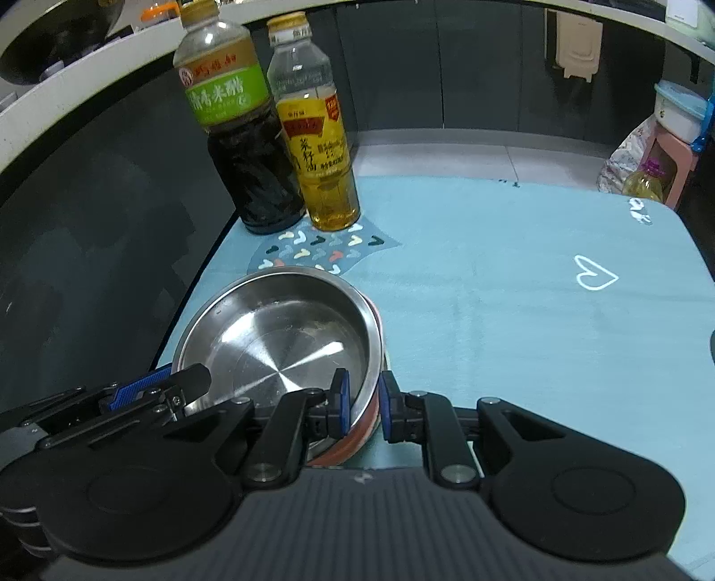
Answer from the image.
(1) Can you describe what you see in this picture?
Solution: Your black gripper is at a tilted shiny bowl on a light blue table surface, with two labelled bottles of liquid behind it and dark cabinets or panels in the background.
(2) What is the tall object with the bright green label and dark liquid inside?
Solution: A bottle of dark liquid
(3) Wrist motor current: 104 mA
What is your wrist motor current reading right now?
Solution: 104 mA
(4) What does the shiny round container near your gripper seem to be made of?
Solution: It seems to be made of polished metal, probably stainless steel.
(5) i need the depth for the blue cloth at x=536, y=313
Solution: The depth of the blue cloth at x=536, y=313 is 0.236 metres.
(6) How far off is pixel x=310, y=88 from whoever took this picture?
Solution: The camera is separated from pixel x=310, y=88 by 0.218 metres.
